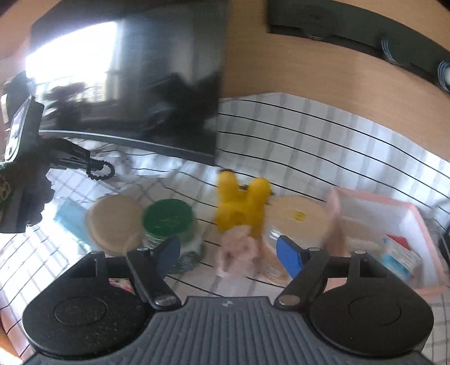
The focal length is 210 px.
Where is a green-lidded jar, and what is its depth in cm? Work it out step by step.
Location: (168, 218)
Endpoints: (146, 243), (198, 228)
Apparent size = sqrt((198 - 146)^2 + (243 - 228)^2) = 54 px
Actual size ≈ 6.8 cm
Distance = focal length * actual size / apparent size = 210 * 6.8 / 54 = 26.4 cm
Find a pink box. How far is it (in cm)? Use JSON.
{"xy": [386, 216], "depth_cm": 32.9}
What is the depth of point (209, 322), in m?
0.049
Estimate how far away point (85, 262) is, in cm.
7.0
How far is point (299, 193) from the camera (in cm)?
37.3
